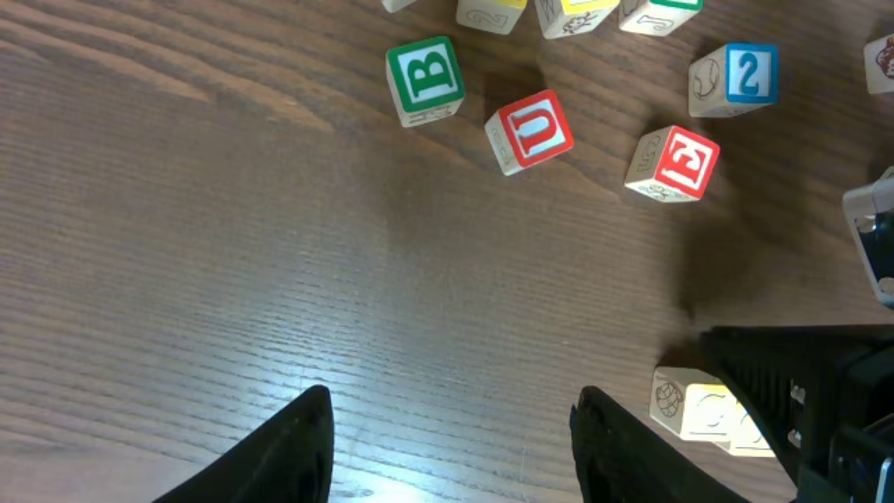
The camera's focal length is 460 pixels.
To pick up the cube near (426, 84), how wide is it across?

about 0.032 m

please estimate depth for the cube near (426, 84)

about 0.208 m

